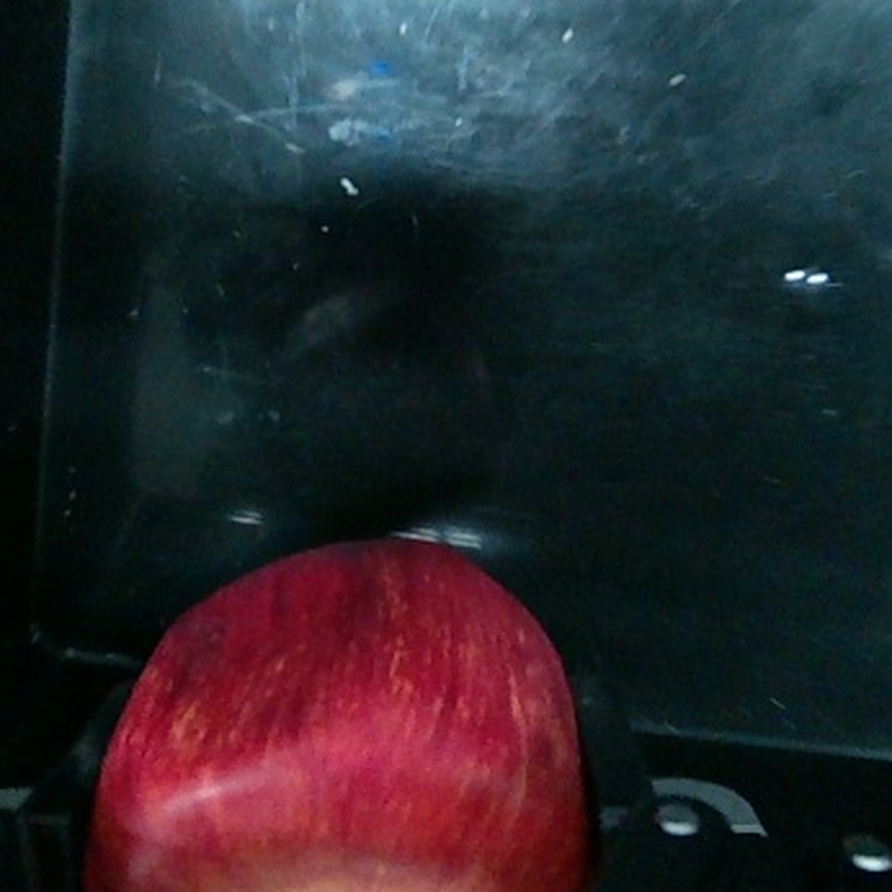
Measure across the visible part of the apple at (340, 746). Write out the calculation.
Actual span ≈ 5.7 cm
Edge pixels: (109, 746), (578, 746)
Span in pixels = 578 - 109 = 469 px
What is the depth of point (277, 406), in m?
0.205
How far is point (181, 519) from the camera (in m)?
0.211
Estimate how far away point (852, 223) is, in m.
0.196
